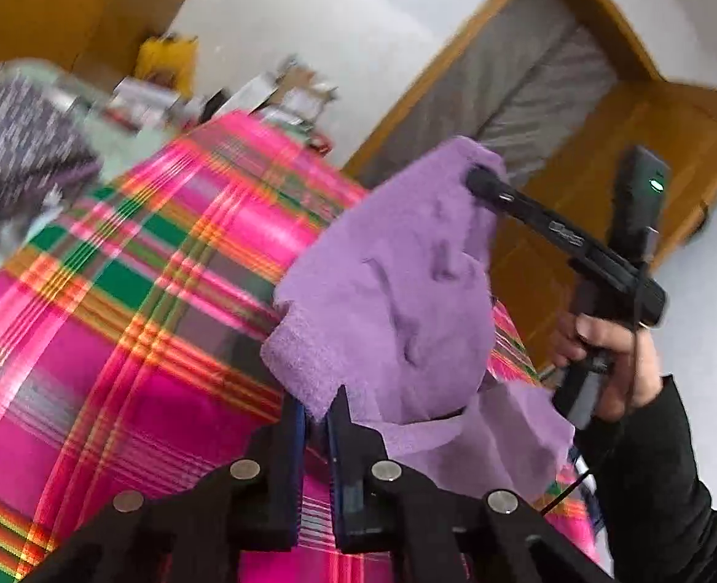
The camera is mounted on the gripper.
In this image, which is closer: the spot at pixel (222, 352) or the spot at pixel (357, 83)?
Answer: Comparing the spot at pixel (222, 352) with the spot at pixel (357, 83), the nearer to the camera is the spot at pixel (222, 352).
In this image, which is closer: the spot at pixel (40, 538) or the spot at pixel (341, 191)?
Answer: Comparing the spot at pixel (40, 538) with the spot at pixel (341, 191), the nearer to the camera is the spot at pixel (40, 538).
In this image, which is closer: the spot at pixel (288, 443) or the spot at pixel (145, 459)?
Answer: Comparing the spot at pixel (288, 443) with the spot at pixel (145, 459), the nearer to the camera is the spot at pixel (288, 443).
